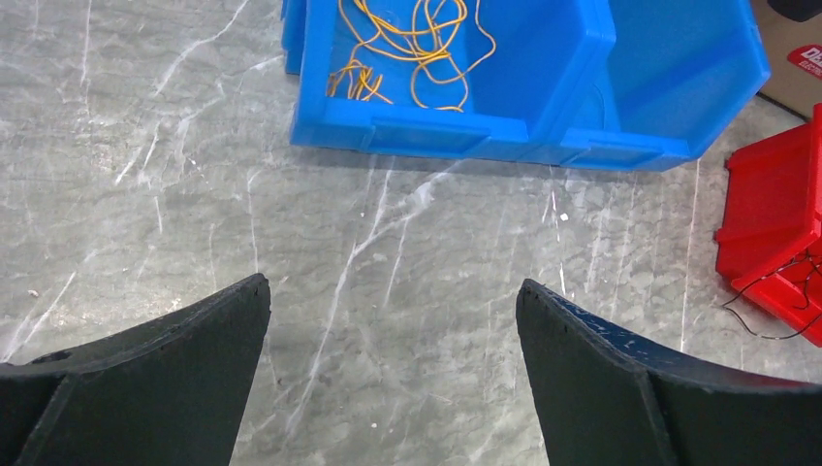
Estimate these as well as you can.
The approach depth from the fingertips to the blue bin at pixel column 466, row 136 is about 4.9 inches.
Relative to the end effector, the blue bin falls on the right.
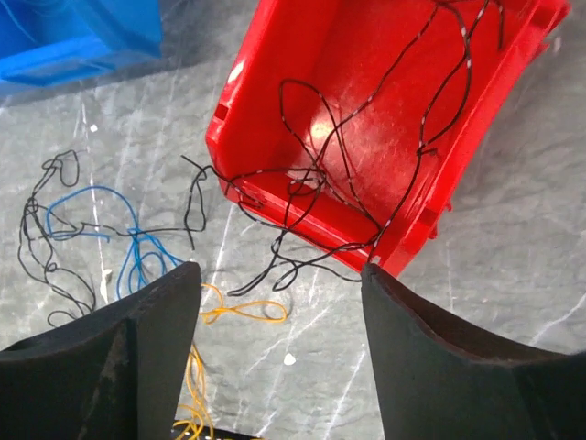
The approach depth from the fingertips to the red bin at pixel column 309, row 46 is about 5.8 inches.
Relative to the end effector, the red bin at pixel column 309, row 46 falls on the right.
